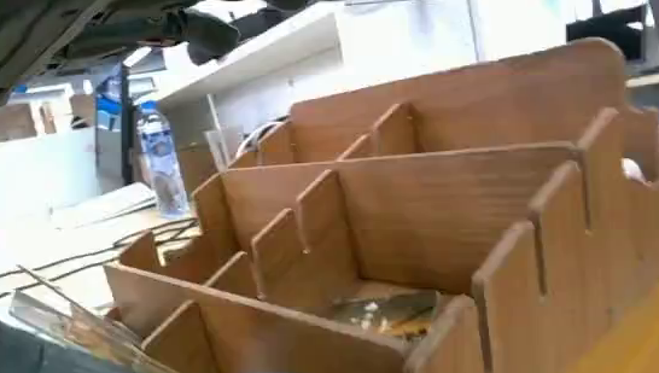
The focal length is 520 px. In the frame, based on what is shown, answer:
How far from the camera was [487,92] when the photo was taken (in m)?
0.22

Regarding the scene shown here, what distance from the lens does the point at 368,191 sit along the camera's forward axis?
0.22 metres

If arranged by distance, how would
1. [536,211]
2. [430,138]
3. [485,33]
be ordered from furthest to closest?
[485,33] → [430,138] → [536,211]

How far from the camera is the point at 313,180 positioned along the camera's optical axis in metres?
0.24

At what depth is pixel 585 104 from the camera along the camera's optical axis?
0.19m

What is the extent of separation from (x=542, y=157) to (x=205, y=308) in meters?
0.12

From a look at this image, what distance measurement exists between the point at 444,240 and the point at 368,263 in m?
0.04

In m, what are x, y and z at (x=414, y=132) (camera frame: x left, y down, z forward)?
(-0.041, -0.026, 0.252)

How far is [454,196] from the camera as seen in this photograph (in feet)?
0.62

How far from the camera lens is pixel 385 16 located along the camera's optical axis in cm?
55.1

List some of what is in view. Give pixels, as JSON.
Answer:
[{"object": "gold-patterned card", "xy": [386, 312]}]

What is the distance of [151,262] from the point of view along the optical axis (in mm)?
266

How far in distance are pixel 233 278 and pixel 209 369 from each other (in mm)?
35

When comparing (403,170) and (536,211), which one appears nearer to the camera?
(536,211)

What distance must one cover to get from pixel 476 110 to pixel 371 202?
6.1cm

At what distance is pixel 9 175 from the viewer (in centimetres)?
139.2

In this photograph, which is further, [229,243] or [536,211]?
[229,243]

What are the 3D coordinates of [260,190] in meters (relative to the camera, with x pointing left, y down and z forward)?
(0.036, 0.002, 0.269)
